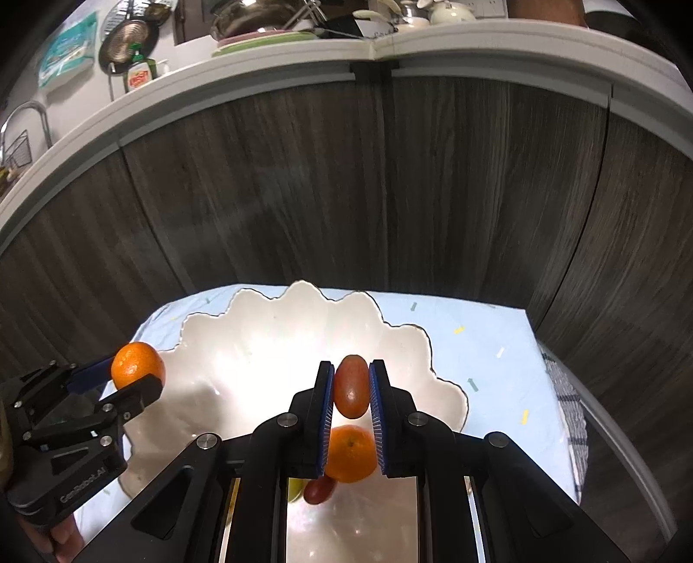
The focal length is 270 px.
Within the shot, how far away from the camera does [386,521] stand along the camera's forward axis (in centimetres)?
14.0

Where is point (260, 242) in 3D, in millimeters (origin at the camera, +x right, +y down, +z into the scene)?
(-162, -101, 458)

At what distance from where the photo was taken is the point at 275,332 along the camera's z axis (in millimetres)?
258

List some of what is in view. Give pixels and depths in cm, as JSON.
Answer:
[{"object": "small reddish oval fruit", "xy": [352, 386], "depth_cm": 10.6}]

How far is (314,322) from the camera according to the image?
9.92 inches

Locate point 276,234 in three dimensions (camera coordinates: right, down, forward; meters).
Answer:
(-0.133, -0.118, 0.463)

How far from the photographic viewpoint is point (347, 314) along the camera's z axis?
9.46 inches

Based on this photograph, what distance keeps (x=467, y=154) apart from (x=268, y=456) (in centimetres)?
37.1

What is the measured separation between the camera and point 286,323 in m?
0.257

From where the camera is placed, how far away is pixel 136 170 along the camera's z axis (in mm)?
269

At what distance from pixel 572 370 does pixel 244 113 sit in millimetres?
584

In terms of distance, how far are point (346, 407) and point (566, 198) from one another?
28.2cm

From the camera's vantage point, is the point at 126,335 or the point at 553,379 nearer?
the point at 553,379

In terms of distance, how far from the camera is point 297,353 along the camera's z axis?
256 millimetres

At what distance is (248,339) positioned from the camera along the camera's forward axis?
254 mm

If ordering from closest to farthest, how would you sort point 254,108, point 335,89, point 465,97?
point 465,97 → point 254,108 → point 335,89

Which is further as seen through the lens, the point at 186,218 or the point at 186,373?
the point at 186,218

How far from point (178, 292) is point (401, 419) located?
489mm
